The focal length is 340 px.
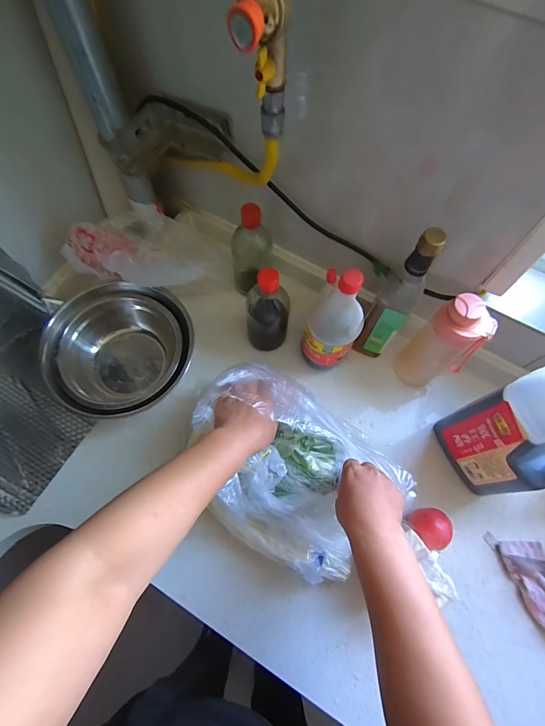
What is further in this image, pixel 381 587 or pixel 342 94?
pixel 342 94

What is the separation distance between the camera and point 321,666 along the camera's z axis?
1.456ft

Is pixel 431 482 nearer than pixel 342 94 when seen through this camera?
No

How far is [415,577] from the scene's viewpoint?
1.039 feet

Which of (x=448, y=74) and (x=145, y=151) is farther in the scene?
(x=145, y=151)

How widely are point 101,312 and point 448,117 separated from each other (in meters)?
0.592

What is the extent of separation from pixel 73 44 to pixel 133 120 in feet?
0.356

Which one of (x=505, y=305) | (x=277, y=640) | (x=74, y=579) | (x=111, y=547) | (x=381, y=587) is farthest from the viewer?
(x=505, y=305)

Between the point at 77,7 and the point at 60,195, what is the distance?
0.272 meters

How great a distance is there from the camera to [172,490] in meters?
0.324

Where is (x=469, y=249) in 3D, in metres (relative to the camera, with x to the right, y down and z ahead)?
(0.296, -0.164, 0.547)

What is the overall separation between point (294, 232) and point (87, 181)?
379 mm

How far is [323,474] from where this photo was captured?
47.3 centimetres

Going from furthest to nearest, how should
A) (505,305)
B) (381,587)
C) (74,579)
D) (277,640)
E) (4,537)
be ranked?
(505,305) → (4,537) → (277,640) → (381,587) → (74,579)

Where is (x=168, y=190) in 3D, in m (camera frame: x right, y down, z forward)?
(-0.206, -0.329, 0.703)

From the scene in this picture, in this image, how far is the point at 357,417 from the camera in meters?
0.605

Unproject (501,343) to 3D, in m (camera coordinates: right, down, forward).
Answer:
(0.416, -0.028, 0.644)

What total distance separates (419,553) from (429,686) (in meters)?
0.193

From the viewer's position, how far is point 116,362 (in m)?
0.639

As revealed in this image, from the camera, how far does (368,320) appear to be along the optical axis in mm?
603

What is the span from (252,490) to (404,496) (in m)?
0.200

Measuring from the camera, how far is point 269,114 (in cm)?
38.1

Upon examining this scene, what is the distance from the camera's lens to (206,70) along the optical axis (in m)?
0.560
